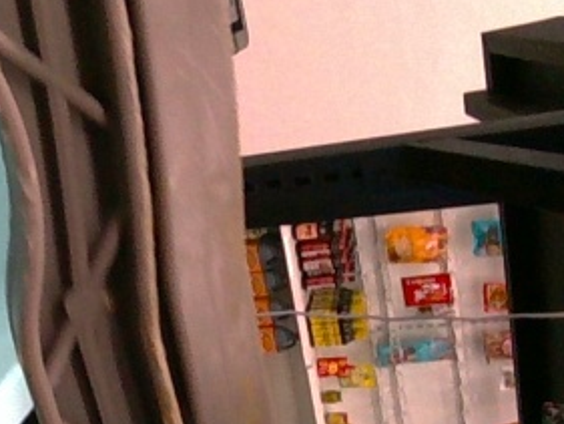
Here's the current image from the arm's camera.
estimated depth of the spot at (173, 67) ... 8.1 centimeters
the spot at (133, 83) distance from lens ... 7.8 centimeters
the spot at (368, 159) camera range ... 70.3 centimeters
the spot at (422, 145) distance to camera ... 67.4 centimeters
